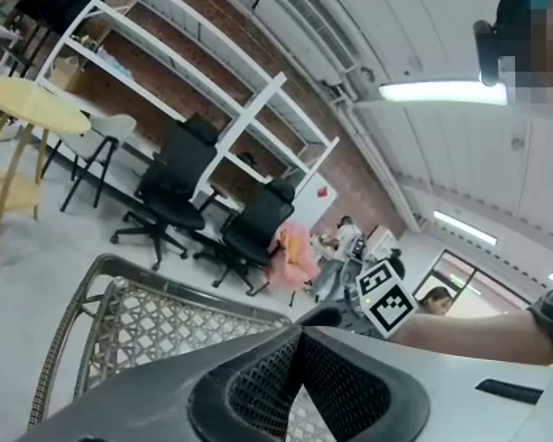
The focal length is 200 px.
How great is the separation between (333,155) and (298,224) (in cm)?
142.5

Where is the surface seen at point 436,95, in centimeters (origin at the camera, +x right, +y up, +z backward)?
(132.5, 109.6, -121.1)

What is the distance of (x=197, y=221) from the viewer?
1.51 meters

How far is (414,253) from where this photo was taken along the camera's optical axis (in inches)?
170.67

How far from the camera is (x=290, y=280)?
2.05 metres

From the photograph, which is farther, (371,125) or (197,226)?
(371,125)

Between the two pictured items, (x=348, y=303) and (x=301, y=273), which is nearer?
(x=348, y=303)

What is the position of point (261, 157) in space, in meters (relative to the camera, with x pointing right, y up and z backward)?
(-0.214, 0.886, -2.679)

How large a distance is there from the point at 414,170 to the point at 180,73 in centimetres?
386.0

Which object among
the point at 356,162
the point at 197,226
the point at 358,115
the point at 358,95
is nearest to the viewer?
the point at 197,226

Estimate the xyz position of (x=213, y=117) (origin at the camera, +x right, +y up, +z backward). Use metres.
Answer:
(-0.796, 1.277, -2.275)

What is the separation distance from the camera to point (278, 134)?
263.4 centimetres

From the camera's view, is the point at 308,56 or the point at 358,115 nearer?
the point at 308,56

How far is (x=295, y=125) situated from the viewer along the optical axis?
2.51 metres

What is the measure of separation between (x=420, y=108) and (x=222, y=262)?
9.764 ft

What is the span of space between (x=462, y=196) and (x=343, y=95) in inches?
96.46

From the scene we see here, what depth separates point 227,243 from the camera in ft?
5.46

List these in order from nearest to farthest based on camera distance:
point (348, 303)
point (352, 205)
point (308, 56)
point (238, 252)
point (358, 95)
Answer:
1. point (348, 303)
2. point (238, 252)
3. point (308, 56)
4. point (358, 95)
5. point (352, 205)

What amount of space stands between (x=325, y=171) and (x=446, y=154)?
1865 millimetres

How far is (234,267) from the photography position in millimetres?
2005

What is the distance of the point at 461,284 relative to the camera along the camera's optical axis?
10.734 ft

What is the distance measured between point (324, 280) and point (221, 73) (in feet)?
11.31

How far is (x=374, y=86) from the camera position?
2137mm
